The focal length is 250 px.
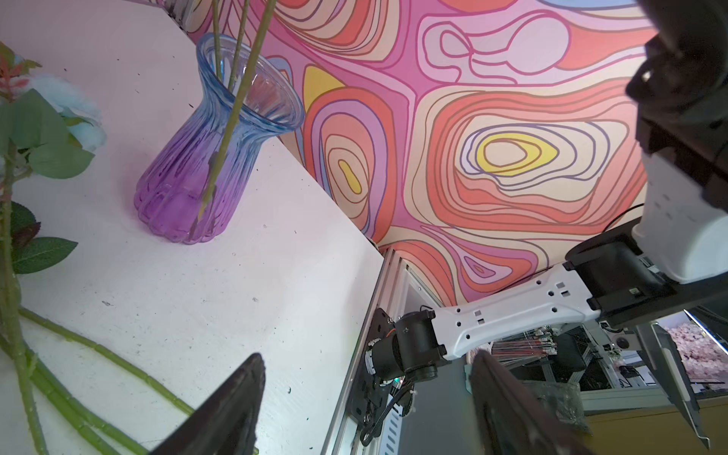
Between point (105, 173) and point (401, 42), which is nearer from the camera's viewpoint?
point (105, 173)

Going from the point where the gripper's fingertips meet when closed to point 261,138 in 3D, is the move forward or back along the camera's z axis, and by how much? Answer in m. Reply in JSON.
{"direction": "forward", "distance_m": 0.152}

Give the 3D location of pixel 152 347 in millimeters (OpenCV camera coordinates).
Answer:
(-220, 119, 262)

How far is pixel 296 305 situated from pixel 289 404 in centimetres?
12.5

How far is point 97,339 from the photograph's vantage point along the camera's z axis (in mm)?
237

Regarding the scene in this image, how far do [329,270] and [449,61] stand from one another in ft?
1.453

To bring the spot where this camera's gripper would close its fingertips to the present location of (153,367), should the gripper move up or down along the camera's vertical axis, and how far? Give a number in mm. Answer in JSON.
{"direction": "down", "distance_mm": 84}

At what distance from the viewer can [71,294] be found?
24.0 centimetres

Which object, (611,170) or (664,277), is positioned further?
(611,170)

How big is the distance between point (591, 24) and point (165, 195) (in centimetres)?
66.4

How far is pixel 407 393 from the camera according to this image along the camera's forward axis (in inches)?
18.68

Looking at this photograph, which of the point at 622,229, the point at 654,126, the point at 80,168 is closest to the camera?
the point at 654,126

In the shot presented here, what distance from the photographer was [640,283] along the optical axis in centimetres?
27.2

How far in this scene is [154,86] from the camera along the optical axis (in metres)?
0.421

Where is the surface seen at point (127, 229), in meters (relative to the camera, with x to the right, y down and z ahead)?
(-0.279, 0.007, 0.296)

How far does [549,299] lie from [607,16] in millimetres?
436

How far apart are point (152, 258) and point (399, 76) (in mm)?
506

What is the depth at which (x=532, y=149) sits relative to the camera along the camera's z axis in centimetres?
51.5

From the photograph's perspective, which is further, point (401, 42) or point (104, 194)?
point (401, 42)

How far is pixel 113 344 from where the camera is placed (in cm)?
24.3

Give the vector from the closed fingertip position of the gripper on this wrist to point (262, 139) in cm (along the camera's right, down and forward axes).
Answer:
(-10.1, -12.8, 15.5)

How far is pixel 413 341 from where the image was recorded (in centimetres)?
37.1

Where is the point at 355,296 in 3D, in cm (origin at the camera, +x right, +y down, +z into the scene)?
(-2.2, 13.8, 51.3)

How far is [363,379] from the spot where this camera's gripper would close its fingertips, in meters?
0.372

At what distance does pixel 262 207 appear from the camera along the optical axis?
1.492 ft

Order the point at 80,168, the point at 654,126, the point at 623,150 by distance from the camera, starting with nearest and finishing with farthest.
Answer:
the point at 654,126 → the point at 80,168 → the point at 623,150

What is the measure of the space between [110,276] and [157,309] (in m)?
0.055
